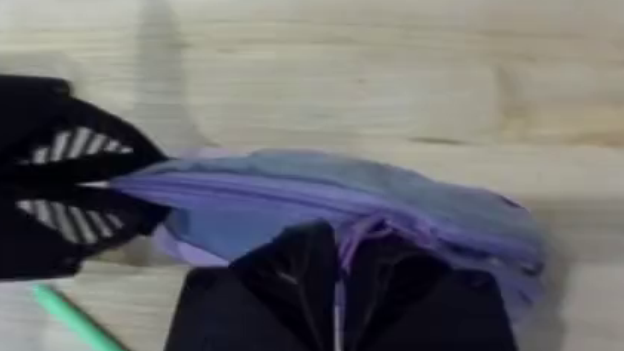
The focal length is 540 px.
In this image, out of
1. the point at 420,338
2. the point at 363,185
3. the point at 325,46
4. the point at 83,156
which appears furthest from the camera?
the point at 325,46

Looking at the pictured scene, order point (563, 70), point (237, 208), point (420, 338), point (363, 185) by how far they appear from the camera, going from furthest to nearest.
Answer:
point (563, 70), point (237, 208), point (363, 185), point (420, 338)

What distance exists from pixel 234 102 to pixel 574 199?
20.8 cm

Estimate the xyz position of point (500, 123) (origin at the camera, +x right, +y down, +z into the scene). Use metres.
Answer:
(0.107, -0.029, 0.306)

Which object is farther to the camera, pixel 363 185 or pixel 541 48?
pixel 541 48

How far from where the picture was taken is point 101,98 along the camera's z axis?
37.0cm

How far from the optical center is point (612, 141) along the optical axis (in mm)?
291

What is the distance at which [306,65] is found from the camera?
339mm

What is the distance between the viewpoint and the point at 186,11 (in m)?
0.36

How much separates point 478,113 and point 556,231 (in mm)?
79

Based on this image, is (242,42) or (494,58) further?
(242,42)

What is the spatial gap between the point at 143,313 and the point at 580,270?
25.7cm

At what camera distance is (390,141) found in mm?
319

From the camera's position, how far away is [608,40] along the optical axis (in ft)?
0.98

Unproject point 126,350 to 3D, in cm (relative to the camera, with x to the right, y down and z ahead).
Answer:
(-11.5, 10.9, 33.6)

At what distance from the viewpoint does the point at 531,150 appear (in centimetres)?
30.0

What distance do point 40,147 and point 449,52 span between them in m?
0.22

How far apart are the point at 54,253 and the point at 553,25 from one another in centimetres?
28.4

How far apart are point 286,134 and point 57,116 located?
0.13 metres

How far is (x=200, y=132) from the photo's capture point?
349 mm

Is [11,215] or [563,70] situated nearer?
[11,215]

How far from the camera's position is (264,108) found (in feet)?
1.12

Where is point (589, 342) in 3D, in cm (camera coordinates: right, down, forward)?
(14.6, 8.8, 27.8)
